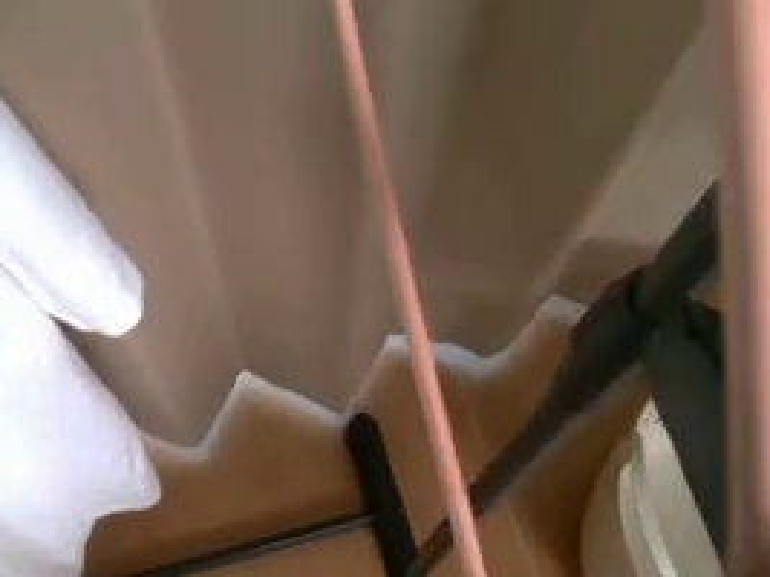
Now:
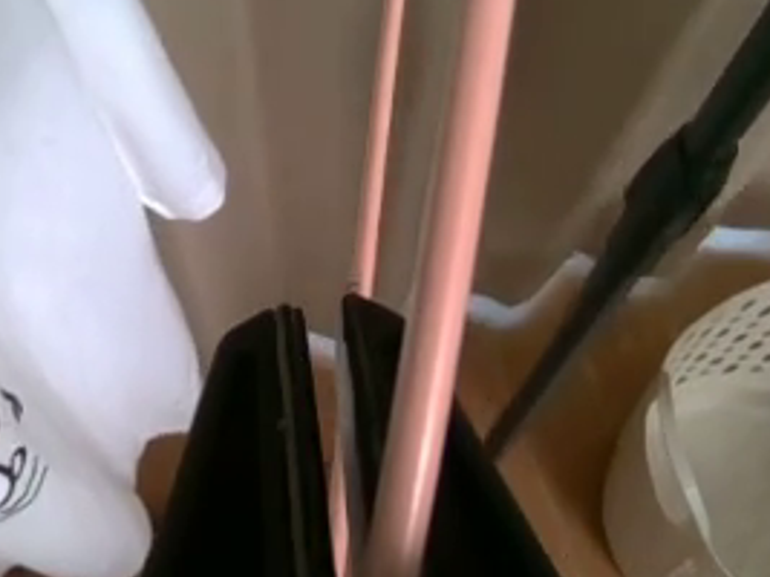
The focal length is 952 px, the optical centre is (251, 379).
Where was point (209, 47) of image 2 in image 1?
[130, 115]
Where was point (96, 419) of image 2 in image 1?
[25, 516]
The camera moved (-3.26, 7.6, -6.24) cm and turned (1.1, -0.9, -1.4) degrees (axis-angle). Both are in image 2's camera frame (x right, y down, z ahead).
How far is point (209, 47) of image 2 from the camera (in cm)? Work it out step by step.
Match in image 1: (130, 115)
Lens distortion: small
Corrected for the turn = (130, 115) rotated by (-1.1, 0.9, 1.4) degrees = (152, 132)
Shift in y = 132 - 47 = 85 px
Pixels from centre = 132 - 379 = -247 px
Depth = (focal length × move down - pixels from centre × move ahead) / shift = (952 × 7.6 - (-247) × (-6.24)) / 85 = (7235.2 - 1541.28) / 85 = 5693.92 / 85 = 67.0 cm
